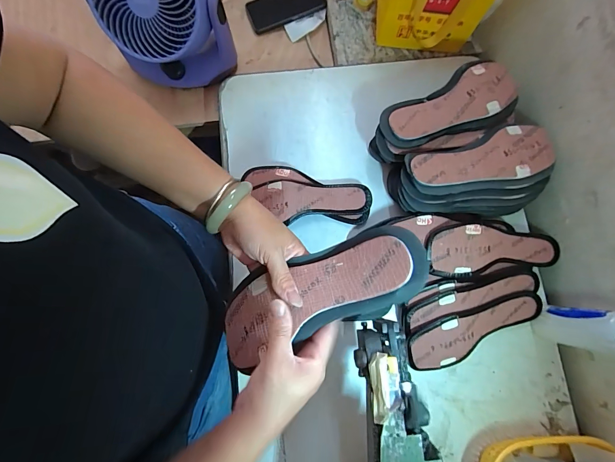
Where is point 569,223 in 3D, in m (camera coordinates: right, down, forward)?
(0.408, -0.013, 0.507)

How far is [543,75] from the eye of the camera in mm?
517

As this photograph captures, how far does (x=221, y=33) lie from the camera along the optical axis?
1.844 feet

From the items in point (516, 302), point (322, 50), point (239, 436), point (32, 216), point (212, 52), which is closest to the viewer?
point (32, 216)

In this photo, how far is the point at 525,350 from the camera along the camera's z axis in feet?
1.72

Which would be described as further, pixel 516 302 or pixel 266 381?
pixel 516 302

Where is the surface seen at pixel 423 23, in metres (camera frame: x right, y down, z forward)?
(0.215, -0.384, 0.594)

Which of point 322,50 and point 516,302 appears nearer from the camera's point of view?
point 516,302

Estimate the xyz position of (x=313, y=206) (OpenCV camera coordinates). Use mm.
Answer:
(11, -42, 536)

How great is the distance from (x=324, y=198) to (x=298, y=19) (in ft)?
1.35

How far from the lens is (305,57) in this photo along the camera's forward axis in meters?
0.68

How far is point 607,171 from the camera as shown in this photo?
437 mm

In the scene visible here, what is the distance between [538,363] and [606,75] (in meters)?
0.43

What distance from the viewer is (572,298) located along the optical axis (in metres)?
0.51

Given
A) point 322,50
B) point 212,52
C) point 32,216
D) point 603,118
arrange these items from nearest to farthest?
point 32,216 < point 603,118 < point 212,52 < point 322,50

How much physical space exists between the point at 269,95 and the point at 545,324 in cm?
59.9

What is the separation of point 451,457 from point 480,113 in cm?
52.2

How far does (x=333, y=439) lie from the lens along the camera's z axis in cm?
49.9

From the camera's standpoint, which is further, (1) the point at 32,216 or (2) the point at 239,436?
(2) the point at 239,436

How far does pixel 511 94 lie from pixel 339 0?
394 mm

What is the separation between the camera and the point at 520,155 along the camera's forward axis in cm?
48.7

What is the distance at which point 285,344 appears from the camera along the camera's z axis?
30.1 cm

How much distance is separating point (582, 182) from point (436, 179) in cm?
20.6
